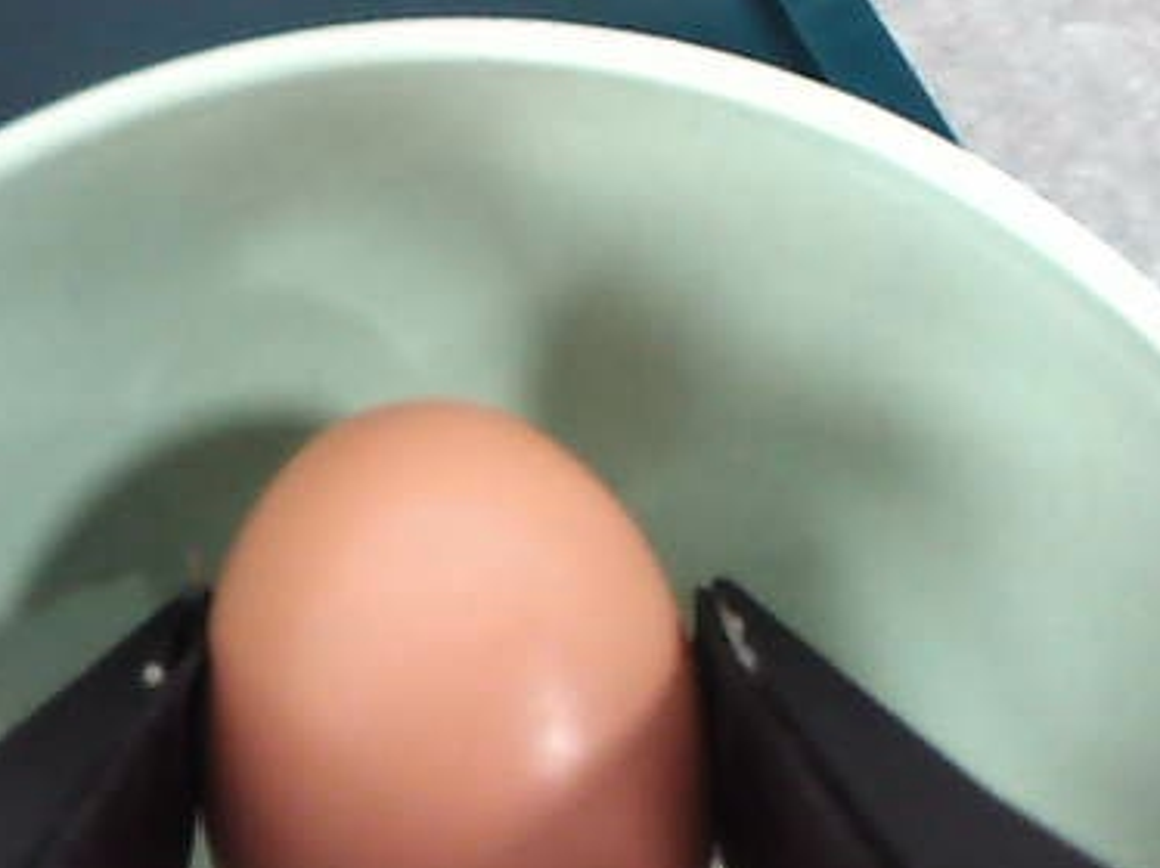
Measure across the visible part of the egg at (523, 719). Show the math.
Real span ≈ 3.8 cm
Edges: (209, 719), (699, 719)
Apparent span = 699 - 209 = 490 px
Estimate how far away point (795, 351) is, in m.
0.121
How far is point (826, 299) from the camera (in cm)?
11.5
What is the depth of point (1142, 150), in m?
0.172
